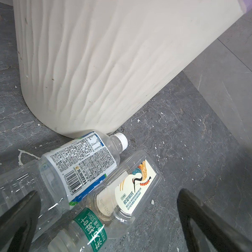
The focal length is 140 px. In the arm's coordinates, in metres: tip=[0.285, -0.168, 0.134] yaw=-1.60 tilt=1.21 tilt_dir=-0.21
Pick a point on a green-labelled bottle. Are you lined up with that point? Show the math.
Green-labelled bottle: at (89, 229)
Where the gripper would land if lowered straight down: (75, 219)
Error right in the image ≈ 0.013 m
Error up in the image ≈ -0.008 m
Image right, in the arm's axes = (cos(yaw), sin(yaw)) = (cos(-1.60), sin(-1.60)) = (-0.029, -1.000)
Image up, in the arm's axes = (-sin(yaw), cos(yaw)) = (1.000, -0.029)
Move = error right × image right + error up × image up = 0.013 × (-0.029, -1.000) + (-0.008) × (1.000, -0.029) = (-0.008, -0.013) m
Target = tip + move = (0.285, -0.168) + (-0.008, -0.013) = (0.277, -0.181) m
Distance to move = √((-0.008)² + (-0.013)²) = 0.015 m
Lined up (within 0.02 m)? 0.015 < 0.02, so yes
